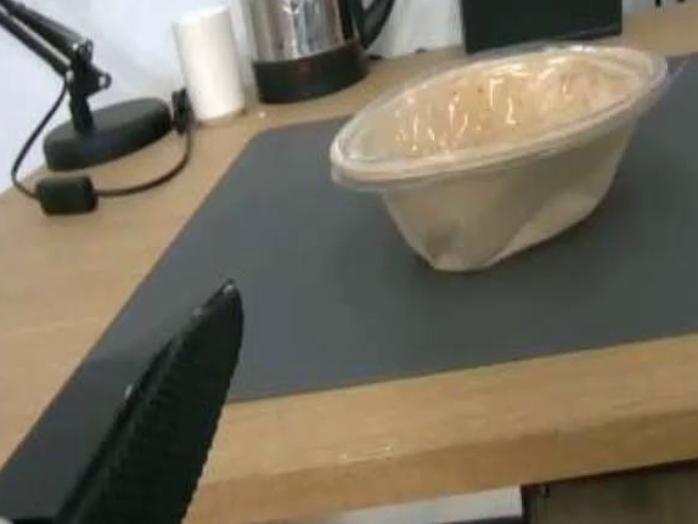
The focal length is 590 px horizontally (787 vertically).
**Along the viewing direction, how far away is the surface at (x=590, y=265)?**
Approx. 31 cm

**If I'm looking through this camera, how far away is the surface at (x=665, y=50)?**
Approx. 60 cm

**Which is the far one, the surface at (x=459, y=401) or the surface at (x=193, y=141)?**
The surface at (x=193, y=141)

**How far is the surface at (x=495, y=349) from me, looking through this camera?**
Approx. 28 cm

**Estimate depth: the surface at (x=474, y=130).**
Approx. 39 cm

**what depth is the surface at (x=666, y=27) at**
Approx. 67 cm

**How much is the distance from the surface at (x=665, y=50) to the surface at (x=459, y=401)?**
Approx. 51 cm

